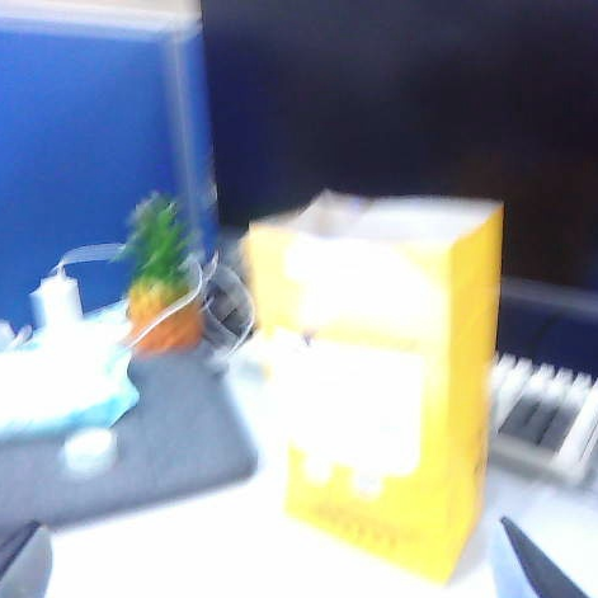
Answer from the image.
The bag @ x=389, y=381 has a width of 6.6 inches.
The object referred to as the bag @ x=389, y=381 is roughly 11.0 inches long.
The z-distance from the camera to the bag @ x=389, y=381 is 15.1 inches.
